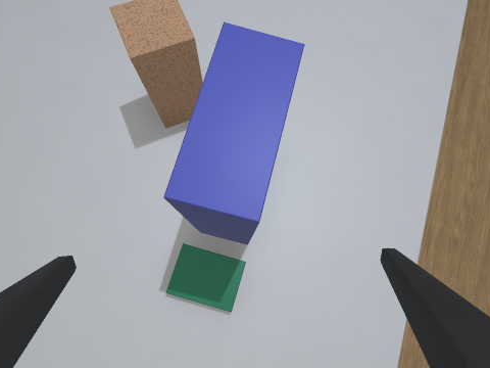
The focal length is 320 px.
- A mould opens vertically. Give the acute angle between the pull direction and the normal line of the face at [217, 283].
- 0 degrees
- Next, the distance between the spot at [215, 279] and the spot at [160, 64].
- 25.5 cm
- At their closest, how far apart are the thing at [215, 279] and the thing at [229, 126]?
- 2.0 cm
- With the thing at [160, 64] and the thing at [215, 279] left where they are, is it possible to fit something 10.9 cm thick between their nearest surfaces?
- yep
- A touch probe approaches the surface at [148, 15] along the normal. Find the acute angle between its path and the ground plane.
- 90 degrees
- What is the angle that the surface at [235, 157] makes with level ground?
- 0 degrees
